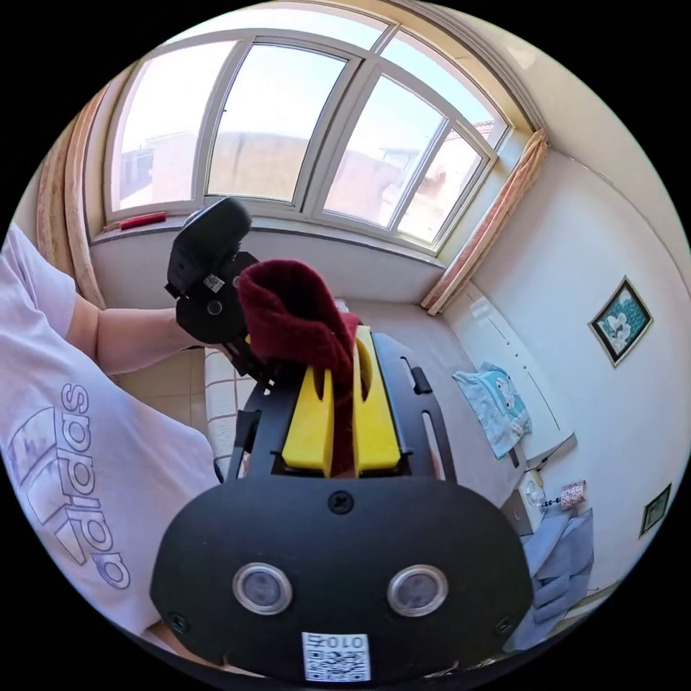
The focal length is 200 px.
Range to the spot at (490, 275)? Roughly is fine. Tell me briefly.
Roughly 158cm.
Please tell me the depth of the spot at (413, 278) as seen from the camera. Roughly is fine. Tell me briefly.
It's about 168cm away.
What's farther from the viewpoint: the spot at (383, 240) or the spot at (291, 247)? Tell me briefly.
The spot at (383, 240) is deeper.
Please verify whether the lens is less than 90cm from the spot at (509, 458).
no
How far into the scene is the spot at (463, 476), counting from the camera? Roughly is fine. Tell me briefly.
Somewhere near 101cm.
